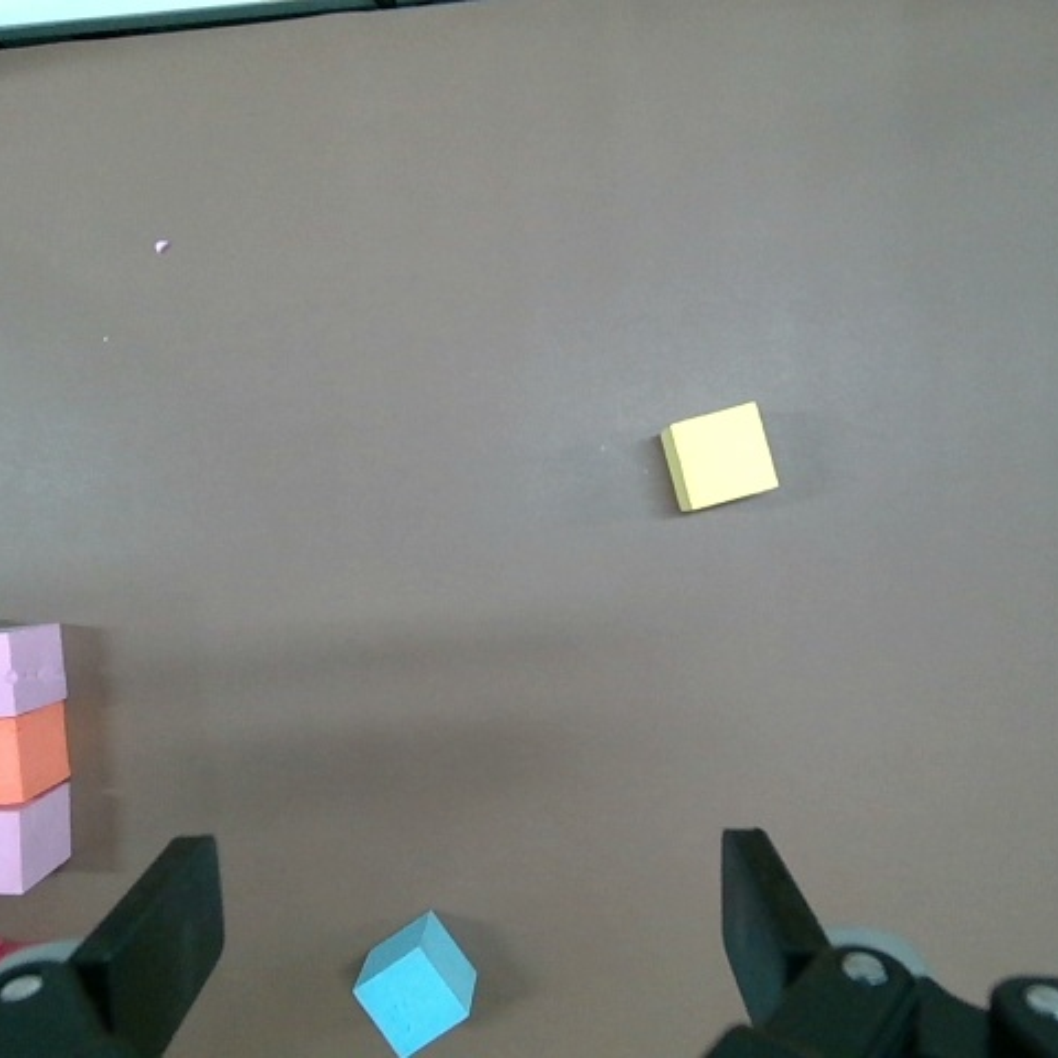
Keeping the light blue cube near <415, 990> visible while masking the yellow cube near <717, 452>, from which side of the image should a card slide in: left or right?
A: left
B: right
B
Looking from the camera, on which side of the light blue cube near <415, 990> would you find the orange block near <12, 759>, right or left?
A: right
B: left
B
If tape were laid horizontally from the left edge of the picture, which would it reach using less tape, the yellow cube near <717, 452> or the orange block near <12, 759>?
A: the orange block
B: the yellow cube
A
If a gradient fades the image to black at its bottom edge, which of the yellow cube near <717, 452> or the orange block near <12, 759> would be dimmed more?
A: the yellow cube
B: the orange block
B
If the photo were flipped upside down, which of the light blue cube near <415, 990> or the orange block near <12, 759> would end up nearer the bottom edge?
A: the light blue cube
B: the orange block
B
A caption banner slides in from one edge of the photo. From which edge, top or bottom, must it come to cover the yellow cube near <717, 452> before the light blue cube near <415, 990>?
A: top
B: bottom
A
